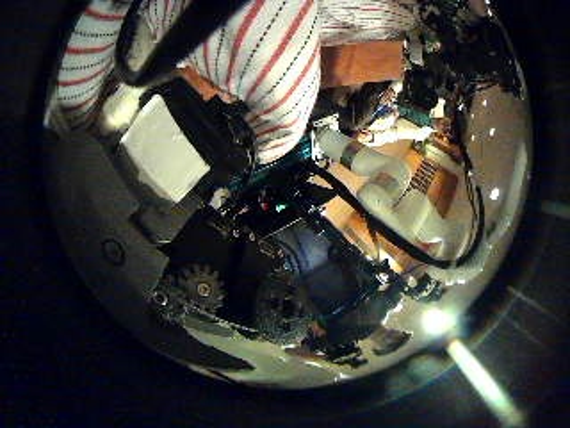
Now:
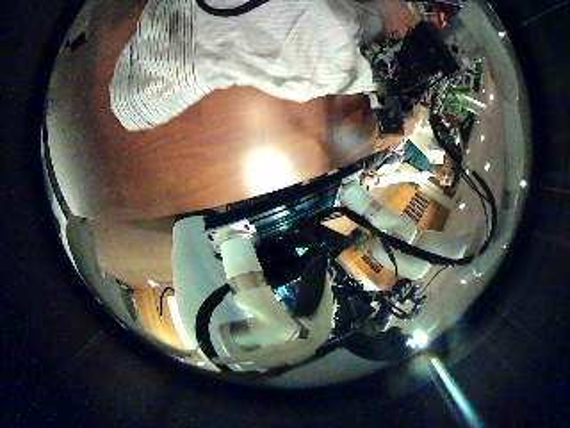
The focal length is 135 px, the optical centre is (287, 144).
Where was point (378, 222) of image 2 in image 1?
[359, 164]
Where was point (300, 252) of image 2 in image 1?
[278, 209]
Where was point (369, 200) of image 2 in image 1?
[347, 142]
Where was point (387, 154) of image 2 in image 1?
[378, 107]
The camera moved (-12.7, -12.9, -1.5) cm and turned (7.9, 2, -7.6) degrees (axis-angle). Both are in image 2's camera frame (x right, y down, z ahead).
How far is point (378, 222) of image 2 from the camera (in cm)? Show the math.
In image 1: (359, 164)
Lens distortion: too large to triangulate
Depth by eye ≈ 35.3 cm
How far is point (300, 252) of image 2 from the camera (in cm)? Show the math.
In image 1: (278, 209)
Lens distortion: too large to triangulate
Depth by eye ≈ 42.0 cm
